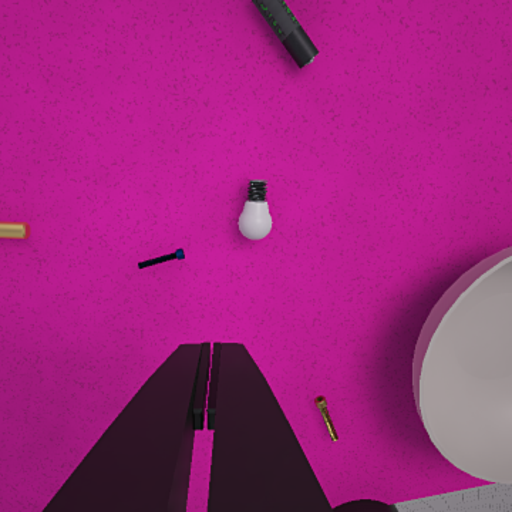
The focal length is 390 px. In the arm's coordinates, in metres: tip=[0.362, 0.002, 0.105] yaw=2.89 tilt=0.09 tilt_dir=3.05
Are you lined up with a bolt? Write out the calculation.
Bolt: at (162, 259)
Spot straight below the gripper: (203, 225)
Offset right in the picture ≈ -0.029 m
Offset up in the picture ≈ -0.022 m
Picture right, in the arm's axes = (cos(yaw), sin(yaw)) = (cos(2.89), sin(2.89)) = (-0.969, 0.249)
Picture up, in the arm's axes = (-sin(yaw), cos(yaw)) = (-0.249, -0.969)
Move = offset right × picture right + offset up × picture up = -0.029 × (-0.969, 0.249) + (-0.022) × (-0.249, -0.969) = (0.034, 0.014) m
Goal = tip + move = (0.362, 0.002) + (0.034, 0.014) = (0.396, 0.016) m
Length of the move = √(0.034² + 0.014²) = 0.037 m
Lined up (within 0.02 m)? 0.037 ≥ 0.02, so no
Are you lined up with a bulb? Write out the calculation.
Bulb: at (256, 211)
Spot straight below the gripper: (203, 225)
Offset right in the picture ≈ 0.034 m
Offset up in the picture ≈ 0.012 m
Picture right, in the arm's axes = (cos(yaw), sin(yaw)) = (cos(2.89), sin(2.89)) = (-0.969, 0.249)
Picture up, in the arm's axes = (-sin(yaw), cos(yaw)) = (-0.249, -0.969)
Move = offset right × picture right + offset up × picture up = 0.034 × (-0.969, 0.249) + 0.012 × (-0.249, -0.969) = (-0.036, -0.003) m
Goal = tip + move = (0.362, 0.002) + (-0.036, -0.003) = (0.326, -0.001) m
Length of the move = √((-0.036)² + (-0.003)²) = 0.036 m
Lined up (within 0.02 m)? 0.036 ≥ 0.02, so no
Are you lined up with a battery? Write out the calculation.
Battery: at (288, 30)
Spot straight below the gripper: (203, 225)
Offset right in the picture ≈ 0.054 m
Offset up in the picture ≈ 0.117 m
Picture right, in the arm's axes = (cos(yaw), sin(yaw)) = (cos(2.89), sin(2.89)) = (-0.969, 0.249)
Picture up, in the arm's axes = (-sin(yaw), cos(yaw)) = (-0.249, -0.969)
Move = offset right × picture right + offset up × picture up = 0.054 × (-0.969, 0.249) + 0.117 × (-0.249, -0.969) = (-0.081, -0.100) m
Goal = tip + move = (0.362, 0.002) + (-0.081, -0.100) = (0.281, -0.098) m
Length of the move = √((-0.081)² + (-0.100)²) = 0.129 m
Lined up (within 0.02 m)? 0.129 ≥ 0.02, so no
